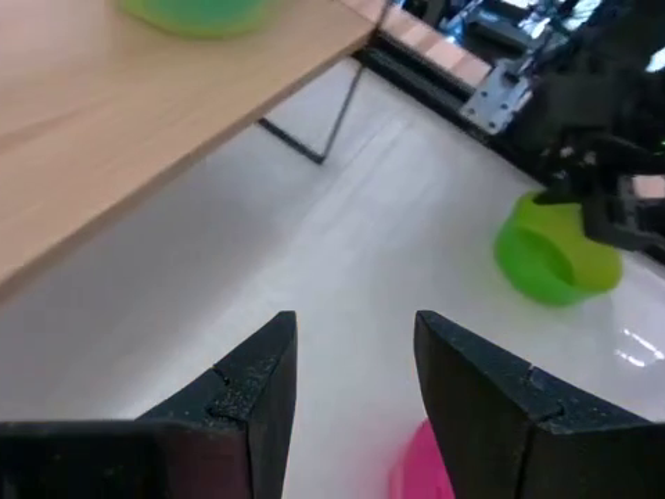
How far is the shelf at 50,125 from where the picture was taken?
=> 19.6 cm
At what distance from the camera does point 38,295 appear?
=> 30.1 cm
What's the distance to point 82,261 from the camera position?
=> 32.6 cm
Not the pixel distance, the real one: how far is the shelf at 50,125 from point 82,261?
=> 15.7 cm
Would you say point 593,223 lies more than 20 cm from where the camera is? (yes/no)
=> Yes
Roughly how far is point 326,151 from point 593,223 in the actual scene?
=> 25.6 cm
